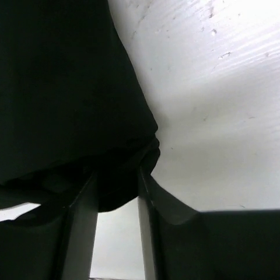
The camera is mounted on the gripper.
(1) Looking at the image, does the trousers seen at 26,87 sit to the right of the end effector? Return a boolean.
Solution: false
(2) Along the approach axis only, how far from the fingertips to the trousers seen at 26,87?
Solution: 69mm
